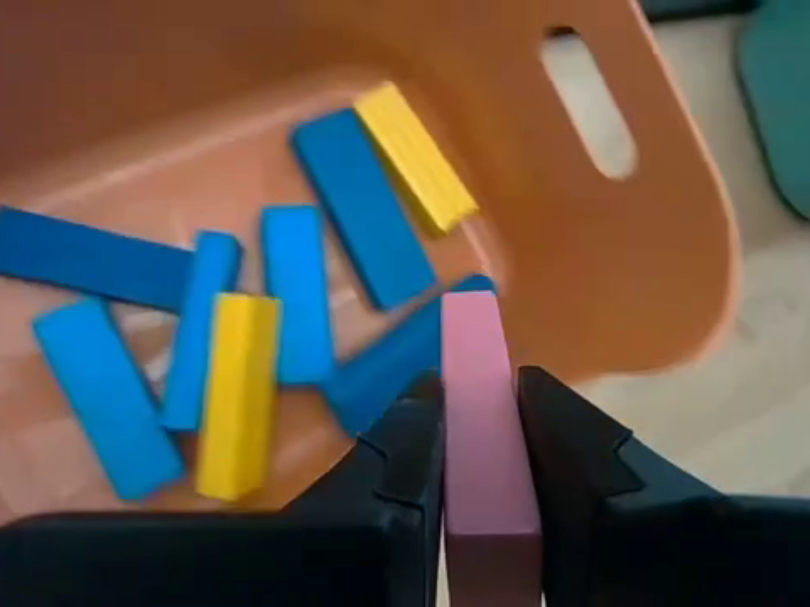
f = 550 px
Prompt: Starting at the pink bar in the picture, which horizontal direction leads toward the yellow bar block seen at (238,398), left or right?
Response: left

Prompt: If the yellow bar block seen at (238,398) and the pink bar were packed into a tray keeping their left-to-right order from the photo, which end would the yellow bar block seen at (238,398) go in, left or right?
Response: left

